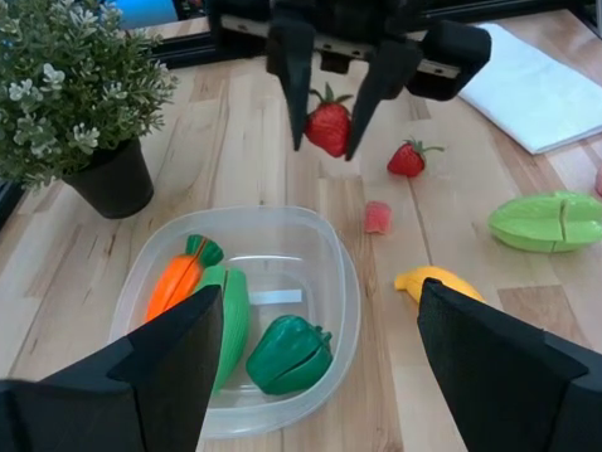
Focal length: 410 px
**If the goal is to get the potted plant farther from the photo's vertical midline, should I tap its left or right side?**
right

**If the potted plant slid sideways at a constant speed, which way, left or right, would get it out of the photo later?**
right

